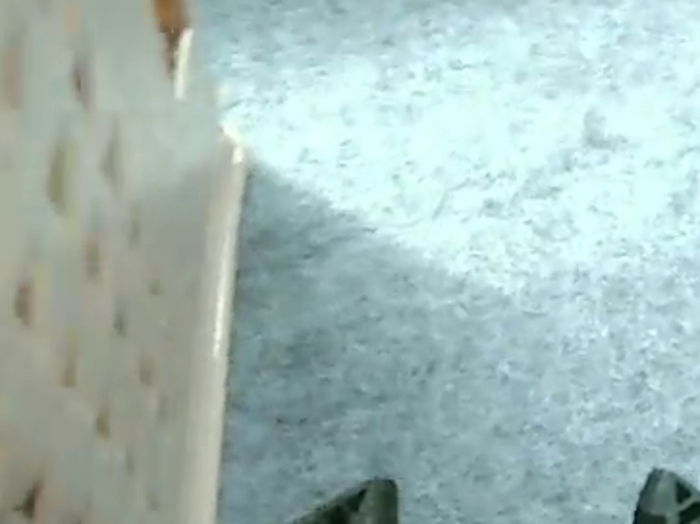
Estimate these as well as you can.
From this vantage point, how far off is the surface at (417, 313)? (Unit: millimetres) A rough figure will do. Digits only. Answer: 203
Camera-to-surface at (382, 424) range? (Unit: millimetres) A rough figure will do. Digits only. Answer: 189
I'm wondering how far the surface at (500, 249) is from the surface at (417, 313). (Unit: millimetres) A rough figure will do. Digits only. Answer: 27
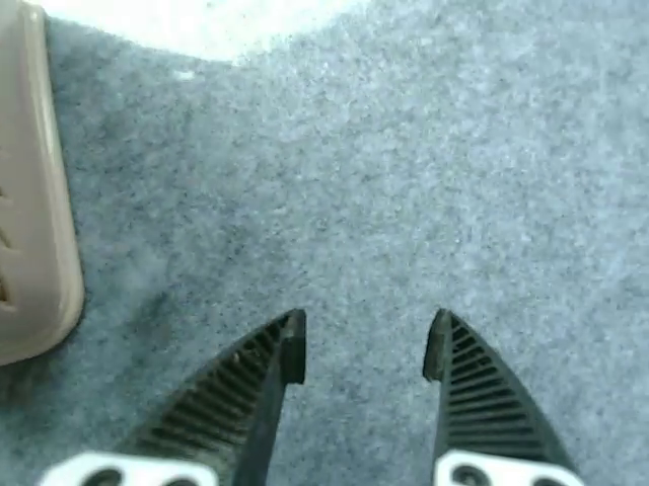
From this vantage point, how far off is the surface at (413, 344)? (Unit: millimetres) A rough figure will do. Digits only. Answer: 152
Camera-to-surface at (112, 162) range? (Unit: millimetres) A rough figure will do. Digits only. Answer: 167
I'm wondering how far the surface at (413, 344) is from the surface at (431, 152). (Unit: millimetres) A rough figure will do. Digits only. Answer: 71
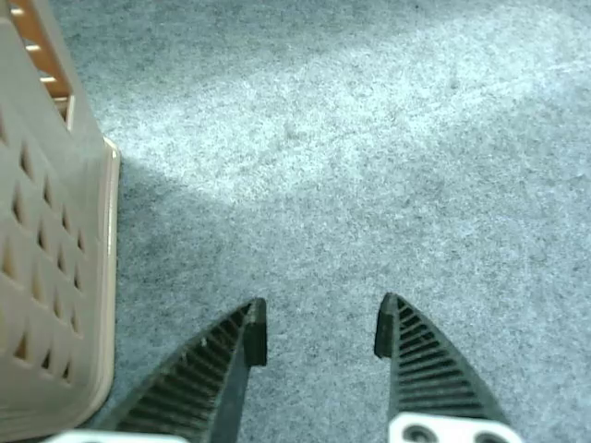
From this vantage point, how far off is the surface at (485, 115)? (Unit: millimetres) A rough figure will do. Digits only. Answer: 289
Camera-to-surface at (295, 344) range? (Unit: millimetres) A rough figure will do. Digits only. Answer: 208
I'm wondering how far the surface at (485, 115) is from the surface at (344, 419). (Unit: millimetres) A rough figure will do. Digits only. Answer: 218
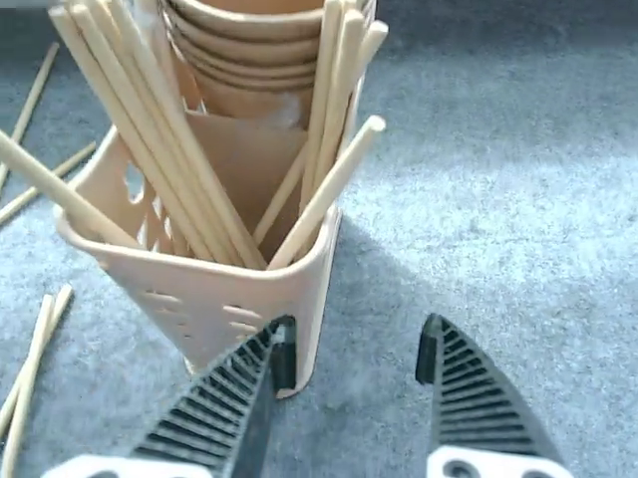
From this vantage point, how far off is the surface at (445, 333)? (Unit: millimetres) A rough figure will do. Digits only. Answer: 119
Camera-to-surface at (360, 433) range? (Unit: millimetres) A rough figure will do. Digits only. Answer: 244
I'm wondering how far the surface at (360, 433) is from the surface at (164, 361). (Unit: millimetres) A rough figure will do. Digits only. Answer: 118
